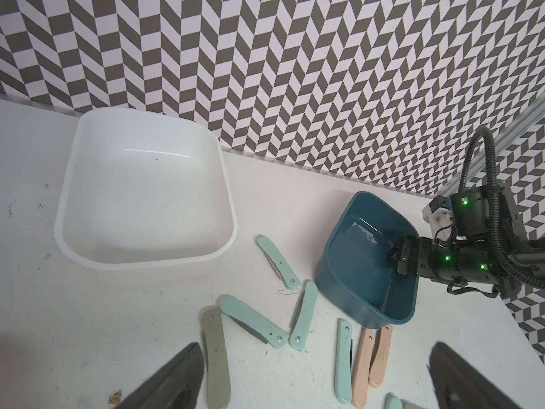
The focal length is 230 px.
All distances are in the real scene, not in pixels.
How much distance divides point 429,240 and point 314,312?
234mm

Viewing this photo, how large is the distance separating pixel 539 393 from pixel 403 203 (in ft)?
1.543

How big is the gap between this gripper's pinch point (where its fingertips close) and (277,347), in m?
0.225

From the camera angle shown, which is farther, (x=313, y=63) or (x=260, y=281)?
(x=313, y=63)

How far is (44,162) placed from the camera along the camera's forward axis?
0.355 meters

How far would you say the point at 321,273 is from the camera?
1.115ft

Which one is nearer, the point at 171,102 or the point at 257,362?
the point at 257,362

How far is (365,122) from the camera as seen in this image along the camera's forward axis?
518 mm

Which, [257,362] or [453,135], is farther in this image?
[453,135]

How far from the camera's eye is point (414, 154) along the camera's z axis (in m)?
0.602

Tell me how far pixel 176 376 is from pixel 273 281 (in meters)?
0.276

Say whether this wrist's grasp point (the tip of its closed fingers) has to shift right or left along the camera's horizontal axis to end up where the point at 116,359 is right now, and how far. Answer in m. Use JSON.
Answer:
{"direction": "left", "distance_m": 0.167}

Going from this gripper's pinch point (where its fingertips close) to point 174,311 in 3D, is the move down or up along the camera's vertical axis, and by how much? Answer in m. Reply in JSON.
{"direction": "down", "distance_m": 0.064}

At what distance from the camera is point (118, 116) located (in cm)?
36.9

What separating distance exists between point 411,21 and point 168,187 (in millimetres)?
492

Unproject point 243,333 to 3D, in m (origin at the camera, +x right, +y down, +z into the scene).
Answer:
(-0.034, 0.153, 0.289)

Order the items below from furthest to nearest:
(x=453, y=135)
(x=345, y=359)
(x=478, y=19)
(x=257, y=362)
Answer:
(x=453, y=135) → (x=478, y=19) → (x=345, y=359) → (x=257, y=362)

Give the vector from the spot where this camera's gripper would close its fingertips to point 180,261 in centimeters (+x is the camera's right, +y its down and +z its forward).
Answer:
(-11.0, 0.2, 16.6)

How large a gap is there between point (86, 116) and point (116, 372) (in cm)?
28.6

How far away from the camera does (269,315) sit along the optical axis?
31.1 cm

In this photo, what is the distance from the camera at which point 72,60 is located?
0.396 meters

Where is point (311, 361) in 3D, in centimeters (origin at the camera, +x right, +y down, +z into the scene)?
(5.3, 19.6, 28.9)

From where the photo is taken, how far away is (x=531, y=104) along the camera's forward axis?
0.529m

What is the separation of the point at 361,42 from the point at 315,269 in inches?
15.20

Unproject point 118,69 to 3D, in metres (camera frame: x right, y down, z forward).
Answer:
(-0.233, -0.194, 0.410)

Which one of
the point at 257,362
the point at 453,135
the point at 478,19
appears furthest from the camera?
the point at 453,135

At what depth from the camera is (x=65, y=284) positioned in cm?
27.4
